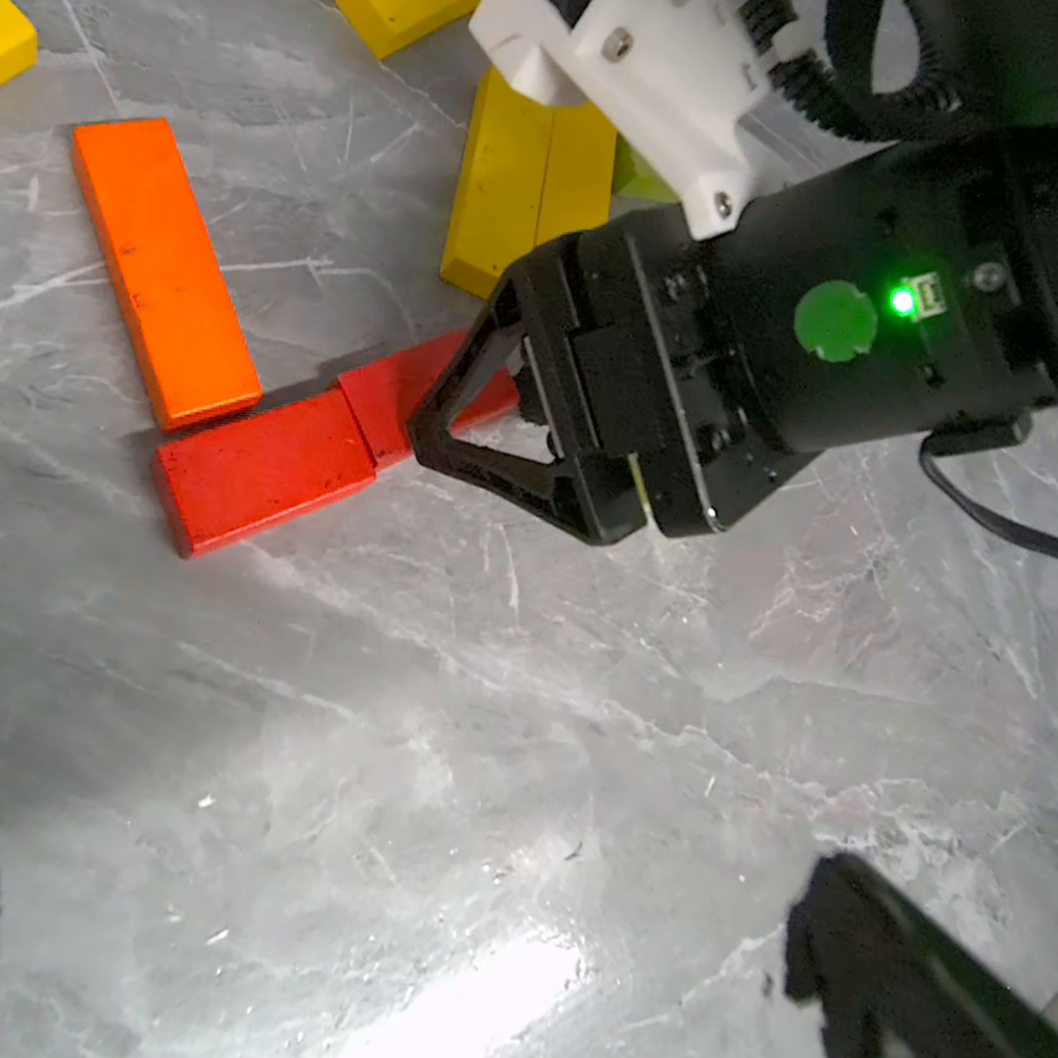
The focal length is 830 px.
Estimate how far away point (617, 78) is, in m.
0.208
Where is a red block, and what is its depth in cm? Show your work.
Pixel: (277, 463)
Edges: (165, 504), (365, 439)
Size in the image = sqrt((365 - 165)**2 + (504 - 439)**2) = 210 px
Physical size ~ 6.0 cm
Depth = focal length * physical size / size in the image = 830 * 6.0 / 210 = 23.7 cm
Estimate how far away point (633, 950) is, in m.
0.257
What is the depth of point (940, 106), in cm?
13.5
